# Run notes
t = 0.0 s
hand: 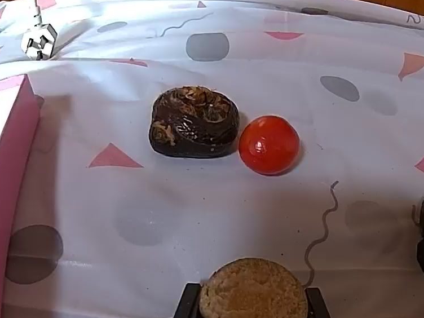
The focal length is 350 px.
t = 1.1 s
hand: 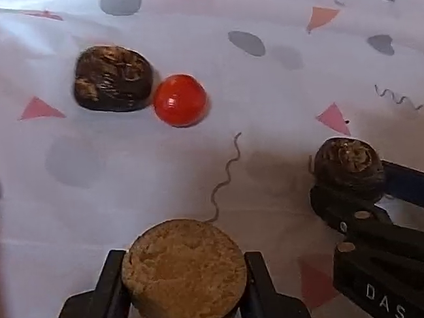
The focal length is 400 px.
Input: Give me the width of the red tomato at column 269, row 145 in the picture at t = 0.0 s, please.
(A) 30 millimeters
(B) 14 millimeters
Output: A
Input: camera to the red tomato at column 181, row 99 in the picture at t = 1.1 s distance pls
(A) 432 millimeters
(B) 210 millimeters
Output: B
